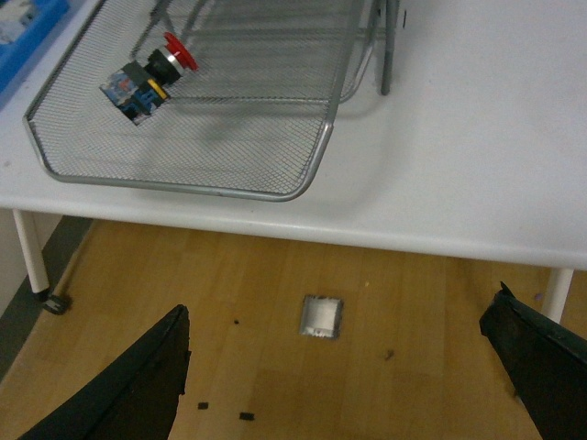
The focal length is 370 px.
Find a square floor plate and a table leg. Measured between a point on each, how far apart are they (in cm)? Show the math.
Square floor plate: at (322, 316), depth ≈ 107.5 cm
Table leg: at (30, 252), depth ≈ 117.0 cm
Gap in the image plane ≈ 95.3 cm
Depth gap = 117.0 - 107.5 = 9.5 cm
Distance = √(gap in the image plane² + depth gap²) = √(95.3² + 9.5²) = 95.8 cm
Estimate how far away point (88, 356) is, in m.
1.148
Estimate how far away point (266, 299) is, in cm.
113.4
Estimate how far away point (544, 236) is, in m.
0.298
